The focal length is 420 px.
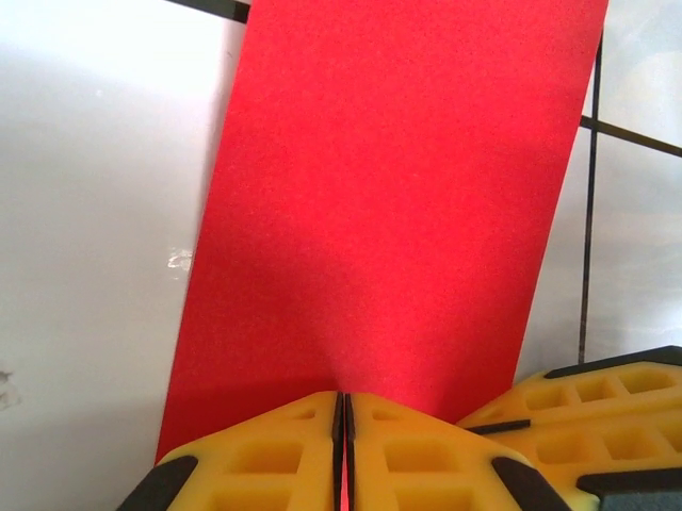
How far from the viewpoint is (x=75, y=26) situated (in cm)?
6.7

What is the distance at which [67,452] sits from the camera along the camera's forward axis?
0.070m

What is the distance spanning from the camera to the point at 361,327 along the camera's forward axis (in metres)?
0.099

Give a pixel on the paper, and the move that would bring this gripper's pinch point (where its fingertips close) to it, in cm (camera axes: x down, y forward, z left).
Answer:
[394,192], offset (-5.0, 0.8, -1.2)

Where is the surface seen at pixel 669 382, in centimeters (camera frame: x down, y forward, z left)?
(3.0, 10.1, -8.0)

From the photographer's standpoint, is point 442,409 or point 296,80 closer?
point 296,80

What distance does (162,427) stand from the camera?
7.8 centimetres

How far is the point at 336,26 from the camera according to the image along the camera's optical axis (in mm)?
91

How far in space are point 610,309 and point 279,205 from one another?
135 mm

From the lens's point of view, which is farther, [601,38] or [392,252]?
[601,38]

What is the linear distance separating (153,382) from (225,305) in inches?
0.74

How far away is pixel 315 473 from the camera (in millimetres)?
60

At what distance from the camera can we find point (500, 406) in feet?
0.379

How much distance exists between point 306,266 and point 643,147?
0.150 meters

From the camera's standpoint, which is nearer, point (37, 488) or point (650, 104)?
point (37, 488)

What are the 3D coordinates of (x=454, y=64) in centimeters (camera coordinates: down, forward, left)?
(-5.0, 10.9, -3.0)

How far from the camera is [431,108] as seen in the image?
10.6 centimetres

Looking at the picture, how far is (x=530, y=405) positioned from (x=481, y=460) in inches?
2.42
